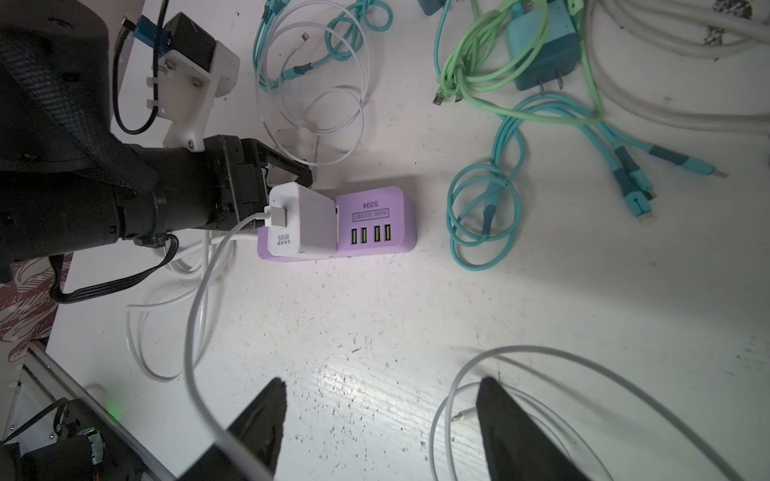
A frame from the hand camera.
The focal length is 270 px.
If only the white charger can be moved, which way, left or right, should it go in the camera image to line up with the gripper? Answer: right
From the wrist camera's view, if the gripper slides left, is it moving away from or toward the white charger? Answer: toward
